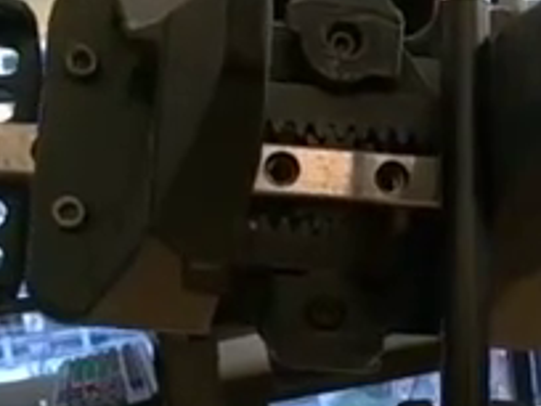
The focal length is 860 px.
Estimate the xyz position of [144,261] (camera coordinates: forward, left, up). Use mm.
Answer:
(146, 20, -10)

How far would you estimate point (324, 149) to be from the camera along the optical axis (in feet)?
0.515

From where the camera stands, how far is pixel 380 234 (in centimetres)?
15.9

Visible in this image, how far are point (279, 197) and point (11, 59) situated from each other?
0.197 ft

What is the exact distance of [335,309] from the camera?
0.163 m

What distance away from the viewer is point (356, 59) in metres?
0.163

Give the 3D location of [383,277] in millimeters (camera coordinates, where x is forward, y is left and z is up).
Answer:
(161, -22, -14)

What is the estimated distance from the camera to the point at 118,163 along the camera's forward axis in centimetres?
14.8

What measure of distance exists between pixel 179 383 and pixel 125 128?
473 mm

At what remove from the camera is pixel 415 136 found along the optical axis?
0.160m

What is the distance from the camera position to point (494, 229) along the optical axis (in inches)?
4.65

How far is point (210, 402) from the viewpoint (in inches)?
23.73

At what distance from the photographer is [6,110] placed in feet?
0.561

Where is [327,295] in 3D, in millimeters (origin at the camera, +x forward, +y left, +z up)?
(163, -11, -18)
